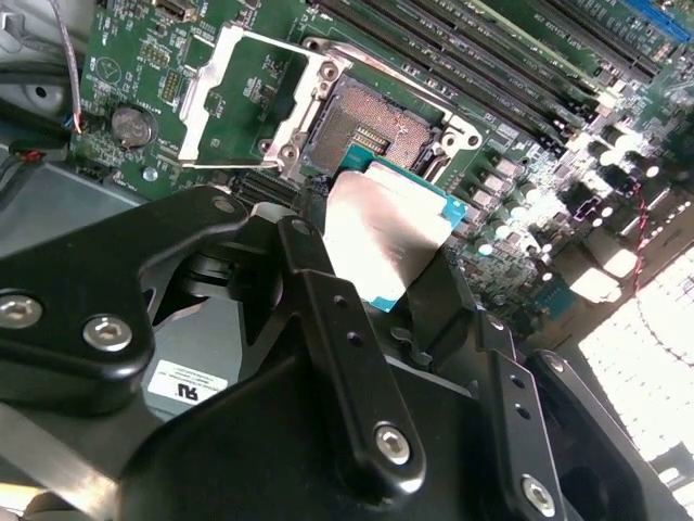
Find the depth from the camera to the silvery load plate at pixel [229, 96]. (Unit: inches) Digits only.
8.6
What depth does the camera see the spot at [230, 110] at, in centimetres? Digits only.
22.1
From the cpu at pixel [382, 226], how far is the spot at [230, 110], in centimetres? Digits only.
12.4
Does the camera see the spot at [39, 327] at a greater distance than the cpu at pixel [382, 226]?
No.
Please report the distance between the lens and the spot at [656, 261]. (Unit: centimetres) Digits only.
22.9
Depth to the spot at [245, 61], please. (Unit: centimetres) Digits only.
20.8
